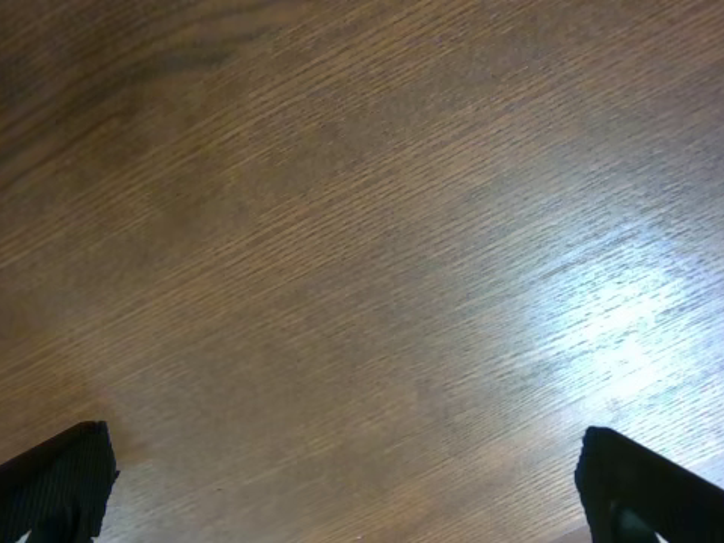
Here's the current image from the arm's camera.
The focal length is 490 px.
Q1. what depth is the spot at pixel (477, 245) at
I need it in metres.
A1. 0.23 metres

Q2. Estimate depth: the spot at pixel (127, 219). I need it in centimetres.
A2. 21 centimetres

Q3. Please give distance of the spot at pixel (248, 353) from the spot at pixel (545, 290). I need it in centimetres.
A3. 14 centimetres

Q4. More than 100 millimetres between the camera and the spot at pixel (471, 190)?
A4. yes

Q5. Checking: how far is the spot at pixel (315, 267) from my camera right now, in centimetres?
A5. 23 centimetres

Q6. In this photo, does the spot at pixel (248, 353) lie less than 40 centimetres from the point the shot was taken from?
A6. yes

